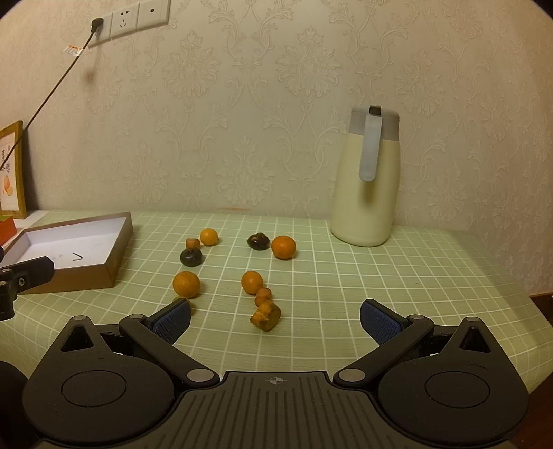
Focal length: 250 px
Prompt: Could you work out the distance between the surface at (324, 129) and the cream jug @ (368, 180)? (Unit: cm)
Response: A straight line from the surface at (324, 129) to the cream jug @ (368, 180) would be 20.7 centimetres long.

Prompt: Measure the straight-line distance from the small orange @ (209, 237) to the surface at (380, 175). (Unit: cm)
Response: Measured in 3D, the distance from the small orange @ (209, 237) to the surface at (380, 175) is 33.1 centimetres.

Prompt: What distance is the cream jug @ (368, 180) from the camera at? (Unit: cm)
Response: The depth at the cream jug @ (368, 180) is 39.1 centimetres.

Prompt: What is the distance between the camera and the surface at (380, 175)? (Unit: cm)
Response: Relative to the camera, the surface at (380, 175) sits at a depth of 42.4 centimetres.

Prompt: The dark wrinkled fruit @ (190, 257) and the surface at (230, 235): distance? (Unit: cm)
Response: Straight-line distance, the dark wrinkled fruit @ (190, 257) to the surface at (230, 235): 12.4 centimetres.

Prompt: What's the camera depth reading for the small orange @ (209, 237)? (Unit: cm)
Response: The depth at the small orange @ (209, 237) is 47.1 centimetres.

